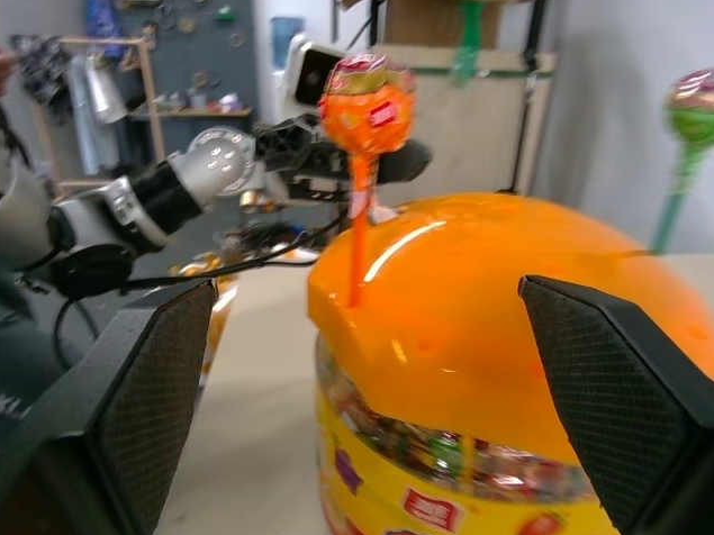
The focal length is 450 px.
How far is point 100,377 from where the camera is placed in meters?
0.061

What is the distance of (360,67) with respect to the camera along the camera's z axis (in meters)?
0.126

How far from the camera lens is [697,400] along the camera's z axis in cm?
5.9

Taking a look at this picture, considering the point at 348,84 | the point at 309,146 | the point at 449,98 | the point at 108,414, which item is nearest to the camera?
the point at 108,414

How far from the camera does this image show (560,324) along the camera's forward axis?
0.089 metres

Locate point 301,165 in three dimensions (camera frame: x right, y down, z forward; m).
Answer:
(-0.039, -0.072, 0.313)

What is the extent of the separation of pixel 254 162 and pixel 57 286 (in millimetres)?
176

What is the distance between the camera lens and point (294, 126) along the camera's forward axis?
0.305 metres

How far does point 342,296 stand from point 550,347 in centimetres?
7.5

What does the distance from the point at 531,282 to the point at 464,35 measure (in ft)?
3.211

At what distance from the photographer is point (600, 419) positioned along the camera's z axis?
0.074 m

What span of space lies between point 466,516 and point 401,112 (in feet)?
0.424

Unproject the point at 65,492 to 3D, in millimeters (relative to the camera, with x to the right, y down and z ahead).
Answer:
(-37, 29, 55)

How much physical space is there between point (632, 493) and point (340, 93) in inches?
4.43

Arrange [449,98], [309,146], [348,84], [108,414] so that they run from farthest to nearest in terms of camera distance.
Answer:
[449,98] → [309,146] → [348,84] → [108,414]

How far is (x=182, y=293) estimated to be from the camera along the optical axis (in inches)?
3.37

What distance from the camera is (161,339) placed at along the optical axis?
0.236 feet

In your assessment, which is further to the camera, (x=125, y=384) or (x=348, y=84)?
(x=348, y=84)

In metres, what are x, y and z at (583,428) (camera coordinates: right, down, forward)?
(0.040, 0.029, 0.079)

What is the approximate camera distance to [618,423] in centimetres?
6.9

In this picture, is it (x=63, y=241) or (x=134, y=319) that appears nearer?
(x=134, y=319)

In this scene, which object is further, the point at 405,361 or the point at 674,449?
the point at 405,361
